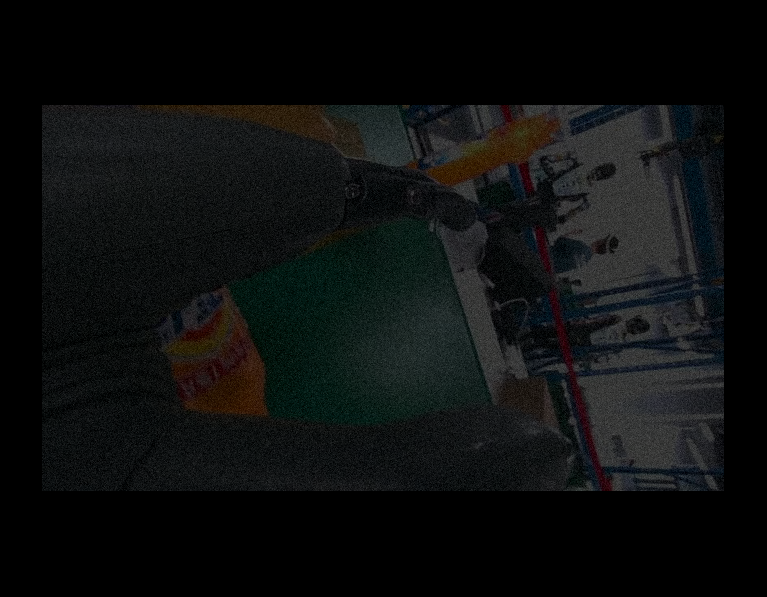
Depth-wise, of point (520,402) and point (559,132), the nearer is point (559,132).
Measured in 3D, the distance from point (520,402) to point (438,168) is 644 mm.
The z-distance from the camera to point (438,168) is 598 mm.
